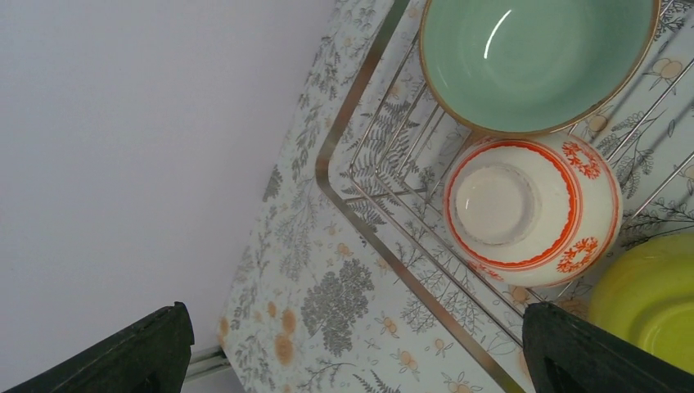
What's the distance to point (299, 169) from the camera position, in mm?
Point (299, 169) has a depth from the camera of 464 mm.
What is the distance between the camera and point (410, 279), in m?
From the viewpoint of this photo, point (410, 279) is 0.344 m away.
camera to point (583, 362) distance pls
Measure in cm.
Point (583, 362) has a depth from the camera of 6.9 cm.
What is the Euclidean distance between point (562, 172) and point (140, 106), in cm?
The estimated distance from point (140, 106) to point (562, 172) is 36.8 cm.
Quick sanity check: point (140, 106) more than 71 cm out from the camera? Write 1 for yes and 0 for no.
0
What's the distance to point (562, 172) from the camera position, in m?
The range from the camera to point (562, 172) is 0.201 m.
